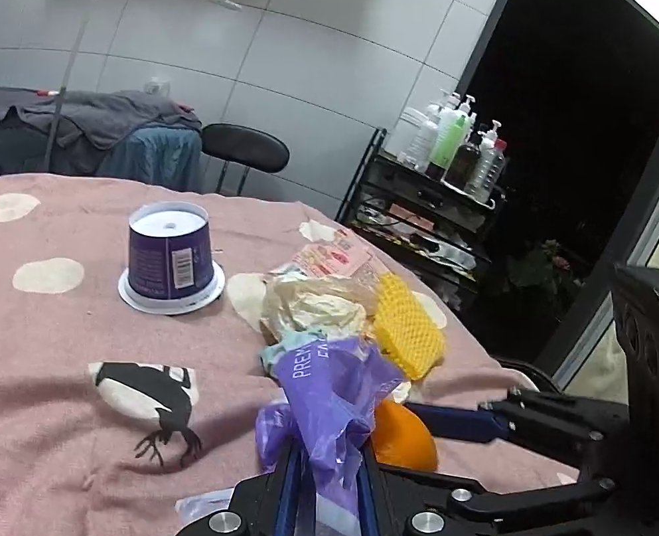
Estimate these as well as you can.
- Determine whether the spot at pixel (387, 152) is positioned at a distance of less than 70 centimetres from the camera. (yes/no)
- no
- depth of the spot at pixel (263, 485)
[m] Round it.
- I'd say 0.09 metres.
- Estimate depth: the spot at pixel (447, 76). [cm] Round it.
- 131 centimetres, roughly.
